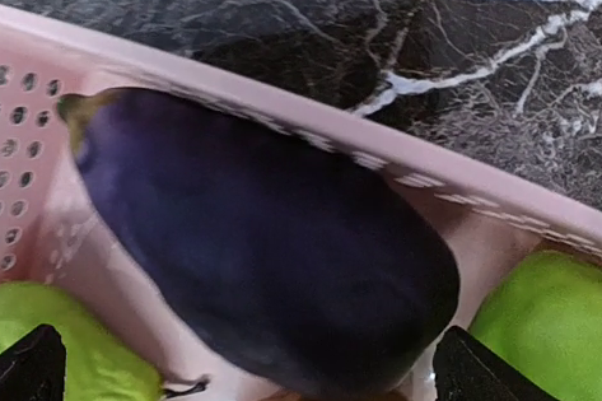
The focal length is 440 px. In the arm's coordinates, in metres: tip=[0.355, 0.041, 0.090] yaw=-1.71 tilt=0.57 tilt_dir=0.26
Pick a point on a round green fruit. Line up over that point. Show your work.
Round green fruit: at (567, 322)
Going straight down, the gripper lands at: (265, 335)
Error right in the picture ~ 0.082 m
Error up in the picture ~ 0.002 m
Picture right, in the arm's axes = (cos(yaw), sin(yaw)) = (cos(-1.71), sin(-1.71)) = (-0.139, -0.990)
Picture up, in the arm's axes = (-sin(yaw), cos(yaw)) = (0.990, -0.139)
Move = error right * picture right + error up * picture up = 0.082 * (-0.139, -0.990) + 0.002 * (0.990, -0.139) = (-0.009, -0.081) m
Goal = tip + move = (0.355, 0.041) + (-0.009, -0.081) = (0.346, -0.040) m
Length of the move = sqrt((-0.009)**2 + (-0.081)**2) = 0.081 m
Lined up before moving (within 0.02 m)? 0.081 >= 0.02, so no
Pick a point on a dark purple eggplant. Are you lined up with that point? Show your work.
Dark purple eggplant: at (261, 238)
Going straight down, the gripper lands at: (265, 335)
Error right in the picture ~ -0.001 m
Error up in the picture ~ 0.027 m
Picture right, in the arm's axes = (cos(yaw), sin(yaw)) = (cos(-1.71), sin(-1.71)) = (-0.139, -0.990)
Picture up, in the arm's axes = (-sin(yaw), cos(yaw)) = (0.990, -0.139)
Move = error right * picture right + error up * picture up = -0.001 * (-0.139, -0.990) + 0.027 * (0.990, -0.139) = (0.027, -0.003) m
Goal = tip + move = (0.355, 0.041) + (0.027, -0.003) = (0.382, 0.038) m
Length of the move = sqrt(0.027**2 + (-0.003)**2) = 0.027 m
Lined up (within 0.02 m)? 0.027 >= 0.02, so no
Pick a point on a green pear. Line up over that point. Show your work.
Green pear: at (89, 355)
Going straight down, the gripper lands at: (265, 335)
Error right in the picture ~ -0.081 m
Error up in the picture ~ -0.034 m
Picture right, in the arm's axes = (cos(yaw), sin(yaw)) = (cos(-1.71), sin(-1.71)) = (-0.139, -0.990)
Picture up, in the arm's axes = (-sin(yaw), cos(yaw)) = (0.990, -0.139)
Move = error right * picture right + error up * picture up = -0.081 * (-0.139, -0.990) + (-0.034) * (0.990, -0.139) = (-0.022, 0.085) m
Goal = tip + move = (0.355, 0.041) + (-0.022, 0.085) = (0.333, 0.126) m
Length of the move = sqrt((-0.022)**2 + 0.085**2) = 0.088 m
Lined up before moving (within 0.02 m)? 0.088 >= 0.02, so no
